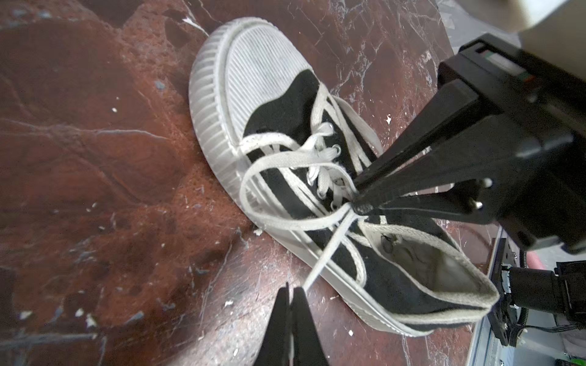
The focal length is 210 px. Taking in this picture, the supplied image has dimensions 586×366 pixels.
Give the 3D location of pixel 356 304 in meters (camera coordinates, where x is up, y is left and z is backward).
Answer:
(-0.077, -0.044, -0.140)

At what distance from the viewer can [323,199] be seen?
13.2 centimetres

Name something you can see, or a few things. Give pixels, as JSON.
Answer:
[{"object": "white lace", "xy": [329, 247]}]

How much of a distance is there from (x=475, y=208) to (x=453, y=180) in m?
0.033

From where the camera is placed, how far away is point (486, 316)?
0.329 meters

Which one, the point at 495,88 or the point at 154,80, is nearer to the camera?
the point at 495,88

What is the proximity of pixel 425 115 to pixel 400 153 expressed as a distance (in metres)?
0.022

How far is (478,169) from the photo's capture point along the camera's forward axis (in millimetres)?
88

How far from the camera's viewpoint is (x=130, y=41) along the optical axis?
11.6cm

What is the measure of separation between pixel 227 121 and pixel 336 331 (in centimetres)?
16.4

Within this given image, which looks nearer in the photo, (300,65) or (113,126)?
(113,126)

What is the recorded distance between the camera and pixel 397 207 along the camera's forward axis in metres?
0.127

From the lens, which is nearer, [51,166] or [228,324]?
[51,166]

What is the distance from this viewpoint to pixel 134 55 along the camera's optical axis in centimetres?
11.5

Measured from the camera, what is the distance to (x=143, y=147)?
0.111m

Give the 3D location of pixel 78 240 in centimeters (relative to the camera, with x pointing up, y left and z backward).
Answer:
(-2.4, 9.5, -9.1)

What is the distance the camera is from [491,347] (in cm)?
31.4

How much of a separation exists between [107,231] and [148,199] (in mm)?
21
